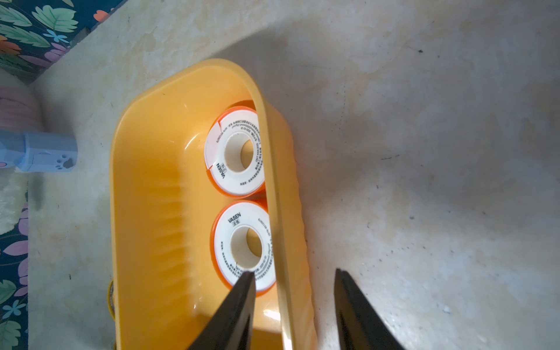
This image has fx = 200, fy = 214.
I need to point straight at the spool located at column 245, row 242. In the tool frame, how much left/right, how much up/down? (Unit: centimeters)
You'd move 3.8 cm left and 4.3 cm down.

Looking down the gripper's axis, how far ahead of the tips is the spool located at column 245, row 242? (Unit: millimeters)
66 mm.

